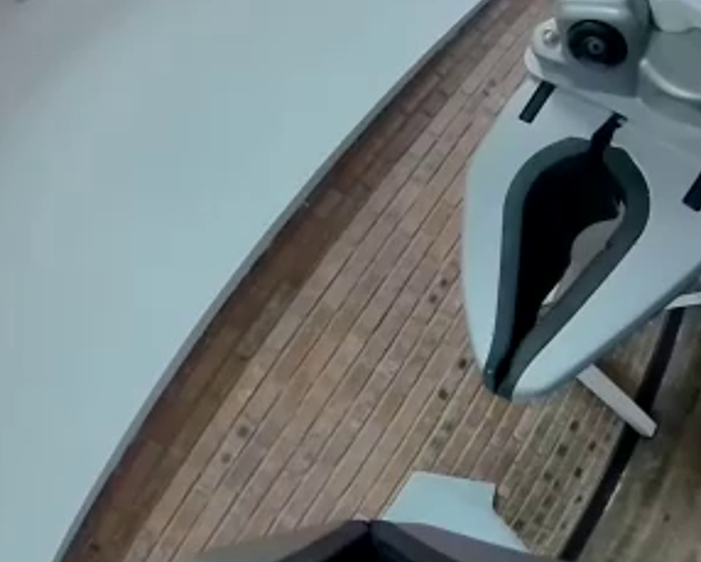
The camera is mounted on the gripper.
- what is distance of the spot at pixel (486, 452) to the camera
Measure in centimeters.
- 105.6 cm from the camera.
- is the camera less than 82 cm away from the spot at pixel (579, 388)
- Nope.
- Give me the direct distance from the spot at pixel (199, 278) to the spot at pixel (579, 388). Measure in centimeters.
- I'd say 128.5 cm.
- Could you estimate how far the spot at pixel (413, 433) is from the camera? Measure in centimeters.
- I'd estimate 103.1 cm.
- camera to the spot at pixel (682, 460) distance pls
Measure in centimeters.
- About 93.0 cm from the camera.
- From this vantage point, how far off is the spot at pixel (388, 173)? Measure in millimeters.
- It's roughly 1209 mm from the lens.
